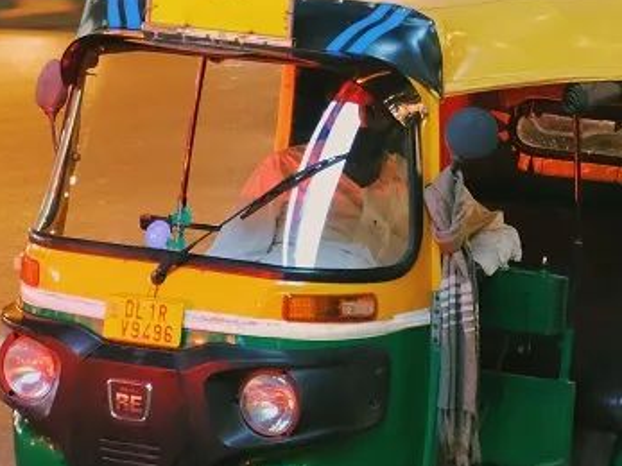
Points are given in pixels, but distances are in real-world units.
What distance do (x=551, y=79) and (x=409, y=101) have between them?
48 centimetres

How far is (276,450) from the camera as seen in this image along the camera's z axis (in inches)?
216

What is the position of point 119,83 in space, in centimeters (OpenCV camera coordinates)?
(-49, -38, 627)

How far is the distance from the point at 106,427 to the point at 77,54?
38.6 inches

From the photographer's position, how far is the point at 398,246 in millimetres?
5660

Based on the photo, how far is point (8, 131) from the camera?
585 inches

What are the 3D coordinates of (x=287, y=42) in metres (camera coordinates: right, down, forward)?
(-0.05, -0.44, 5.60)

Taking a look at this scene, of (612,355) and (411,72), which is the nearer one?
(411,72)

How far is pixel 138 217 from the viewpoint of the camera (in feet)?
19.2

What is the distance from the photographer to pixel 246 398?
5493 millimetres

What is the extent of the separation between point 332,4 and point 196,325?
32.0 inches

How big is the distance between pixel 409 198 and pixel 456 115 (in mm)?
226

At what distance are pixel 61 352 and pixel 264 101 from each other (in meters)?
1.13

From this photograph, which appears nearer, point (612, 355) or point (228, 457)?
point (228, 457)

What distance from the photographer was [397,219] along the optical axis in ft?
18.6

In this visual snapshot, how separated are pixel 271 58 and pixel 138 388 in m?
0.83

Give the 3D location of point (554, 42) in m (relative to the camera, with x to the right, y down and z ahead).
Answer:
(0.61, -0.48, 6.05)

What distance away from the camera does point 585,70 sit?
19.9 ft

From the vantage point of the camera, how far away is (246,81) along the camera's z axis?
6.13 m

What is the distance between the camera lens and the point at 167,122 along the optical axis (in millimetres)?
5663
